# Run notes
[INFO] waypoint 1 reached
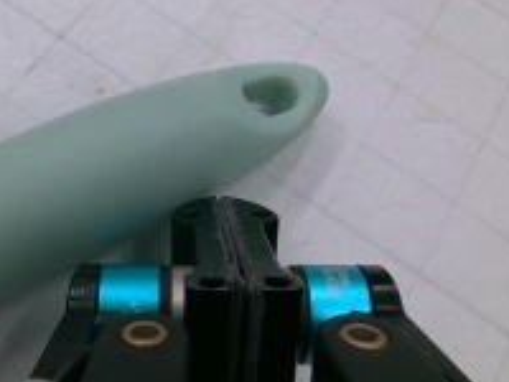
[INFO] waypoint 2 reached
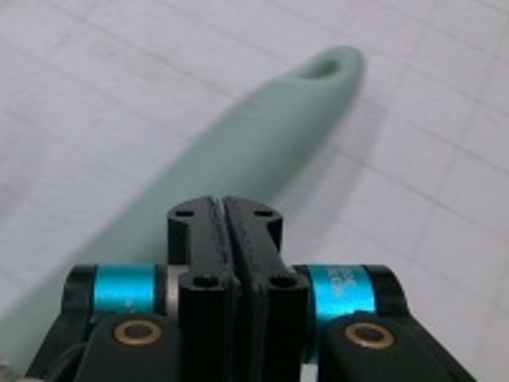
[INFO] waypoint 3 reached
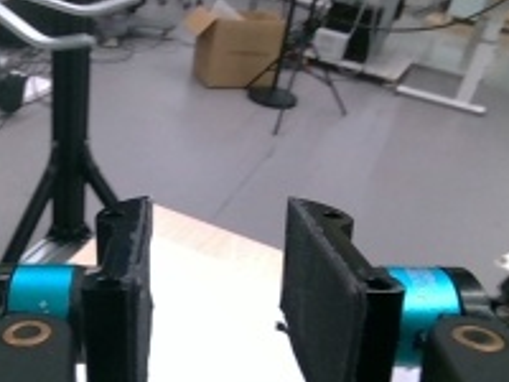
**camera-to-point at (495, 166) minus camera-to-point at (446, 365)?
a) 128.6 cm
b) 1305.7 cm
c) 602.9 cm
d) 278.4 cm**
d) 278.4 cm

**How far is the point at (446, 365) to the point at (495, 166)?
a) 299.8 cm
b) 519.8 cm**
a) 299.8 cm

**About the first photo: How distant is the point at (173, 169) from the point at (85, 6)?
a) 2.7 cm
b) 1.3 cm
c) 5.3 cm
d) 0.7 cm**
c) 5.3 cm

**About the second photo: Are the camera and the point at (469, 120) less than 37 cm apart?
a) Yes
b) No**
a) Yes

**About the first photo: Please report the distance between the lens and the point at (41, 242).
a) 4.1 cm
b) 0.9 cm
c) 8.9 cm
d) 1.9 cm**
c) 8.9 cm

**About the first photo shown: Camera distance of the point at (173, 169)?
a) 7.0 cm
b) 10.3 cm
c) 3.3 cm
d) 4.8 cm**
b) 10.3 cm

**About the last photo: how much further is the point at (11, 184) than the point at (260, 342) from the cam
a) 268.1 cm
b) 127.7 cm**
b) 127.7 cm

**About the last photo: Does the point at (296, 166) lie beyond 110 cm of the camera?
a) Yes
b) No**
a) Yes

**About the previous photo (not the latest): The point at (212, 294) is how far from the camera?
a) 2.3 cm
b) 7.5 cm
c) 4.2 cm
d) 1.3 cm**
b) 7.5 cm

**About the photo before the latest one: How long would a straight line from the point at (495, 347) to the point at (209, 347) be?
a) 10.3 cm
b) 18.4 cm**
a) 10.3 cm

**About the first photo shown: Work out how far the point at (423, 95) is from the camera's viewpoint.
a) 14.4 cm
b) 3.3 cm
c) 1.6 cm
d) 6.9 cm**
a) 14.4 cm

